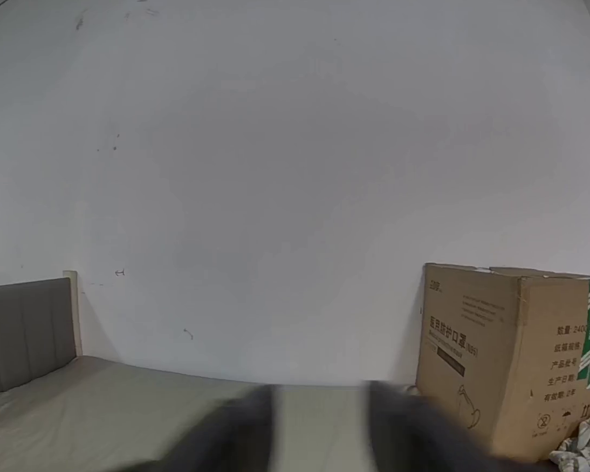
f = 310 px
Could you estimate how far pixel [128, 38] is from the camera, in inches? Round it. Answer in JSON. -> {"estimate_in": 49}
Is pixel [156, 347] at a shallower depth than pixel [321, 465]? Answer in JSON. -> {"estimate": false}
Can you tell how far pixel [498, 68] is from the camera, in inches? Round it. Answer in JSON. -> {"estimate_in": 43}
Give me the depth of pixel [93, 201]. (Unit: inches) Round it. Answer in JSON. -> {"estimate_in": 48}
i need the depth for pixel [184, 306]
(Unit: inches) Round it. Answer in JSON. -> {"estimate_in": 46}
